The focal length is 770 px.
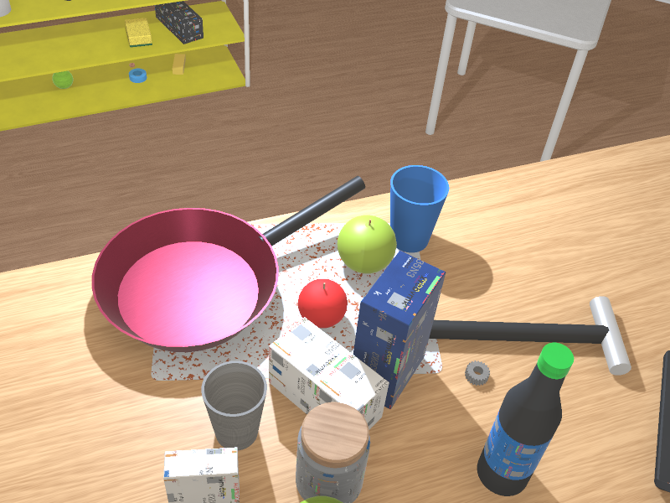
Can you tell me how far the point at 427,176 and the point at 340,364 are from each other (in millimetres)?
337

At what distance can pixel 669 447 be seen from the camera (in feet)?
3.006

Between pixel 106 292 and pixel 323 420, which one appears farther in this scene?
pixel 106 292

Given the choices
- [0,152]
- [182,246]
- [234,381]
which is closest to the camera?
[234,381]

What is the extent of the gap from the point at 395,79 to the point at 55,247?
131.0 centimetres

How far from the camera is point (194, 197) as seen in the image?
226.0 centimetres

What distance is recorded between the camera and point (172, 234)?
3.580 feet

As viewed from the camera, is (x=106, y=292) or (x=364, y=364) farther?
(x=106, y=292)

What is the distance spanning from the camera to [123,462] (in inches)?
34.29

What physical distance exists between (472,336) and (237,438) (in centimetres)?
33.5

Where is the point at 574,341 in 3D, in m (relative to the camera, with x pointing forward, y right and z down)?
(1.013, 0.315, 0.118)

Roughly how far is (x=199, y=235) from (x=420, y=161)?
4.728ft

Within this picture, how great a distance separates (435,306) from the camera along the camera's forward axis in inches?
35.63

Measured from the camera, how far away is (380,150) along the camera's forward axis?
2462 millimetres

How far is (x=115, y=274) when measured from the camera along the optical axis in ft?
3.393

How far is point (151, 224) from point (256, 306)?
19.5 centimetres

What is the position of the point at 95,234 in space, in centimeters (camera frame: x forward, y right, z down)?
(213.5, -66.1, -4.7)

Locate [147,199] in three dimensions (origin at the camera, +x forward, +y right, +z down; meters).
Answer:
(2.241, -0.543, -0.149)

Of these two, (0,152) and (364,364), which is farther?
(0,152)

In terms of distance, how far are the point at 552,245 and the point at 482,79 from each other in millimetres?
1743

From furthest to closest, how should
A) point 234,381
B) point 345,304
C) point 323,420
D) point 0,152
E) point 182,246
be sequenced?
point 0,152 > point 182,246 > point 345,304 > point 234,381 > point 323,420

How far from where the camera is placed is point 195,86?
2.615 metres

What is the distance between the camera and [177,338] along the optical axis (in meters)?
0.985
